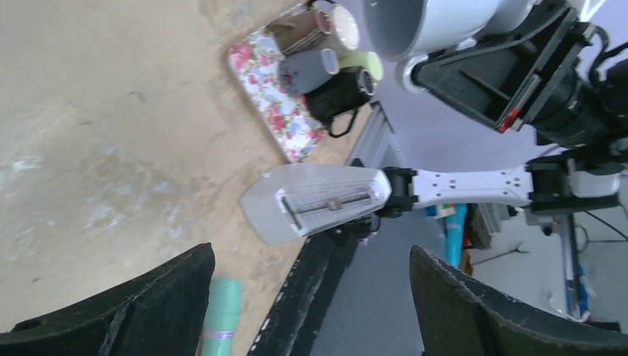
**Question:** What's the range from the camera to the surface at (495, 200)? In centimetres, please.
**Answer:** 58.6 cm.

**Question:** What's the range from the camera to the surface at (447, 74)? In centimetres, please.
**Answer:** 26.6 cm.

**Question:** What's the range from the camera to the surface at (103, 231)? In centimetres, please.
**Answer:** 38.3 cm.

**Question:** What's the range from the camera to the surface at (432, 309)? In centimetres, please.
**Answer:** 11.0 cm.

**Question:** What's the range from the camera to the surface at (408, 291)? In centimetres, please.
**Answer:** 88.9 cm.

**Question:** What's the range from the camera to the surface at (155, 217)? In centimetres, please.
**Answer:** 43.0 cm.

